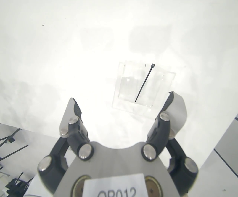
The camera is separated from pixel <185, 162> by 66 millimetres.
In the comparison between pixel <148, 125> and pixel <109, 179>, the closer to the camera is pixel <109, 179>.
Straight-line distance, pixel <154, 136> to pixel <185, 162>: 31 millimetres.
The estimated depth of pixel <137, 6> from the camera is 141 millimetres.
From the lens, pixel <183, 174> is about 61 millimetres away.
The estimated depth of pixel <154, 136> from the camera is 69 millimetres.
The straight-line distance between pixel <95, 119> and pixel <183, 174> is 237 millimetres.
